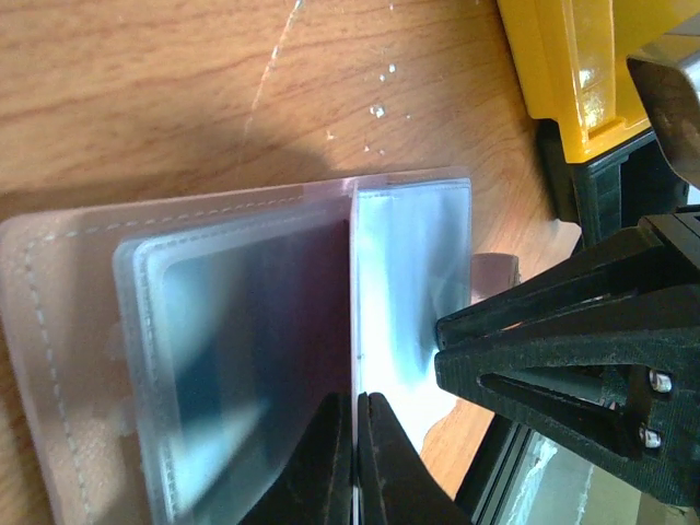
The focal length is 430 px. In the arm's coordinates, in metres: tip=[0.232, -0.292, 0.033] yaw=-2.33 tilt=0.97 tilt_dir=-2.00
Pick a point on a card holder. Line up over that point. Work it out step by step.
Card holder: pixel (81, 347)
Where the gripper would land: (294, 398)
Error right in the picture ≈ -0.045 m
Error up in the picture ≈ 0.026 m
Picture right, in the arm's axes = (cos(yaw), sin(yaw)) = (cos(-2.33), sin(-2.33)) = (-0.688, -0.725)
Picture up, in the arm's axes = (-sin(yaw), cos(yaw)) = (0.725, -0.688)
Move = error right · picture right + error up · picture up = -0.045 · (-0.688, -0.725) + 0.026 · (0.725, -0.688) = (0.050, 0.015) m
Goal = tip + move = (0.232, -0.292) + (0.050, 0.015) = (0.282, -0.277) m
Distance to move = √(0.050² + 0.015²) = 0.052 m
Lined up before the move (within 0.02 m)? 0.052 ≥ 0.02, so no
